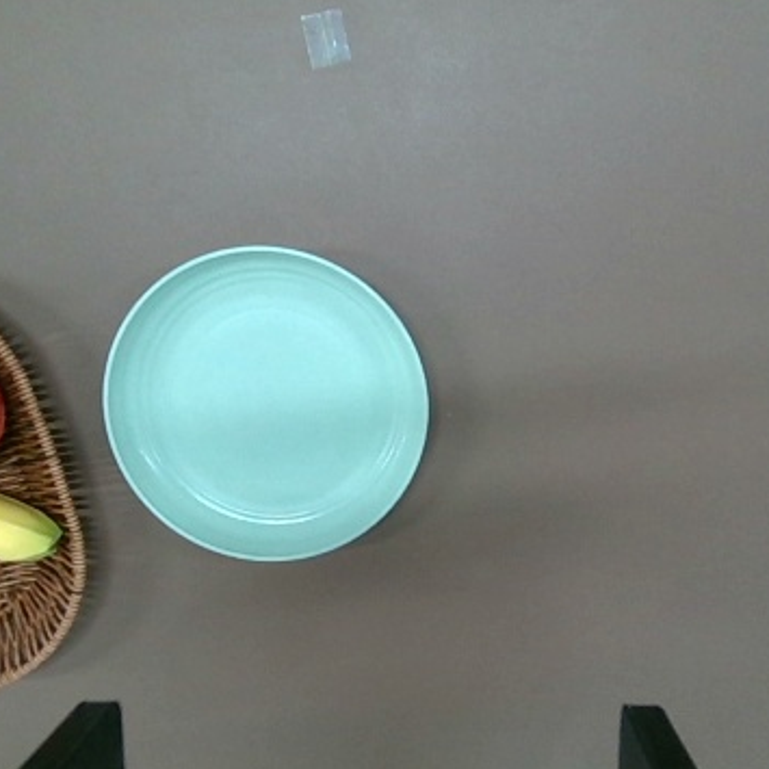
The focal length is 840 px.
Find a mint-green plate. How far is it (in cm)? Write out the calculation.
Location: (263, 384)
Edge pixels: (105, 403), (427, 403)
Span in pixels = 427 - 105 = 322 px
Actual span ≈ 19.7 cm
Depth = focal length · actual span / span in pixels = 840 · 19.7 / 322 = 51.4 cm
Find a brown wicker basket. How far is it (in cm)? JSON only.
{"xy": [9, 618], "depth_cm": 55.2}
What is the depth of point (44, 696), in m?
0.581
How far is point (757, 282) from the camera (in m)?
0.527
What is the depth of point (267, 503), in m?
0.545
